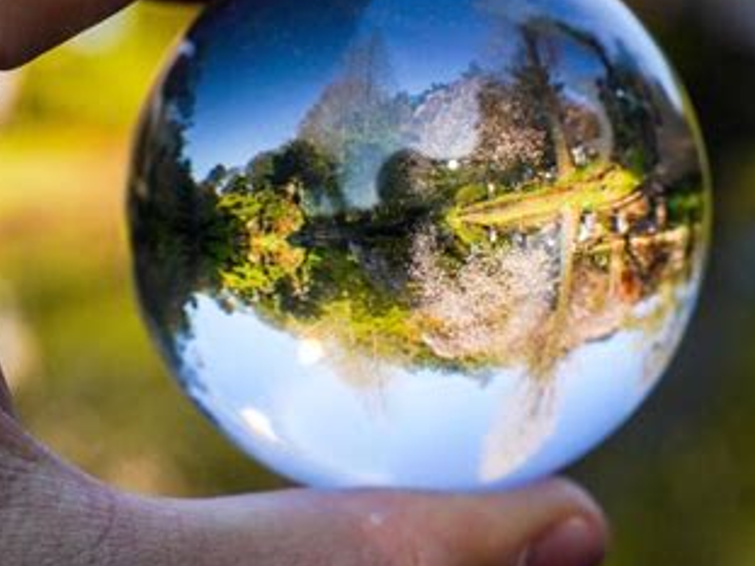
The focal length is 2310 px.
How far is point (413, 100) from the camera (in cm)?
31.1
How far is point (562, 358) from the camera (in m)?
0.324
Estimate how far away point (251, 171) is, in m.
0.314
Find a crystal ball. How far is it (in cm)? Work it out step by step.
Pixel: (416, 212)
Edge pixels: (134, 261), (702, 159)
Size in the image = √((702 - 134)² + (261 - 159)²) = 577 px
Actual size ≈ 8.0 cm
Distance from the camera = focal length · actual size / size in the image = 2310 · 8.0 / 577 = 32.0 cm
